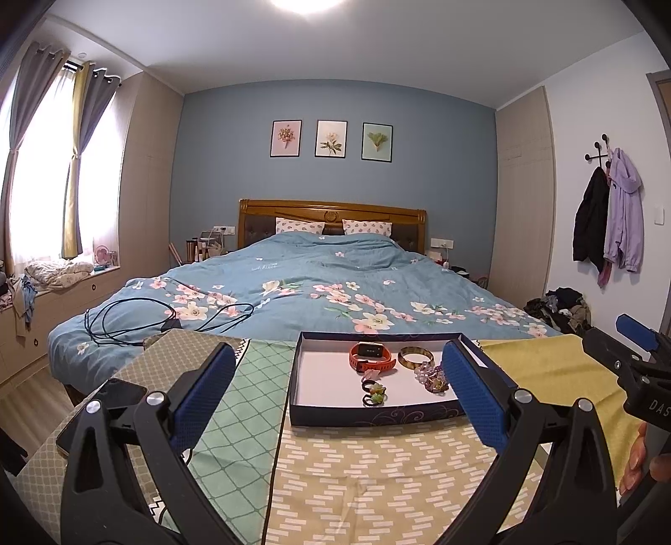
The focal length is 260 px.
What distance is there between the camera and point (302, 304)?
0.740 meters

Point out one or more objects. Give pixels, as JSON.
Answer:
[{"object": "black cable", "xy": [139, 321]}]

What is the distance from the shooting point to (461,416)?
26.0 centimetres

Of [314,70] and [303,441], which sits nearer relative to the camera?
[303,441]

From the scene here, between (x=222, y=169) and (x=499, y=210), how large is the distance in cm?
297.2

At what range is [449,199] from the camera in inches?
95.04

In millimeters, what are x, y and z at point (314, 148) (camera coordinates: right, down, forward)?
(-231, -1193, 2329)

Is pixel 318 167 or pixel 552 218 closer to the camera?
pixel 552 218

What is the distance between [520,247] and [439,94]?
1819mm

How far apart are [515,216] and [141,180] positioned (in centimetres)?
367.5

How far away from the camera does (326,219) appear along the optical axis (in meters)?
2.355

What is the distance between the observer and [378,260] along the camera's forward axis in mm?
1830

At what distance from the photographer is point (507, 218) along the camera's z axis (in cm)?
221.4

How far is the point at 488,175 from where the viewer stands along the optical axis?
92.51 inches

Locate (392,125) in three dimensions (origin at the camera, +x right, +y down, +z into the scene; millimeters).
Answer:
(543, -1456, 2276)

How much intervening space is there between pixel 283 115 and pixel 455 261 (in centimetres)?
234.2

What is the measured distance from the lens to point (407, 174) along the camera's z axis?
93.41 inches

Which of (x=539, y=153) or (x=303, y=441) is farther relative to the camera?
(x=539, y=153)
